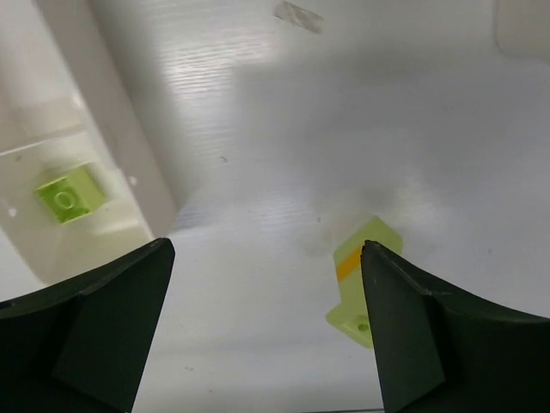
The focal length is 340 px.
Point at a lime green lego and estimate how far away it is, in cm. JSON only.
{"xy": [73, 195], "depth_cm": 24.2}
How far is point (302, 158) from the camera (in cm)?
24.3
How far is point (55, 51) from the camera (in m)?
0.162
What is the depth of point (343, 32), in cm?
20.6
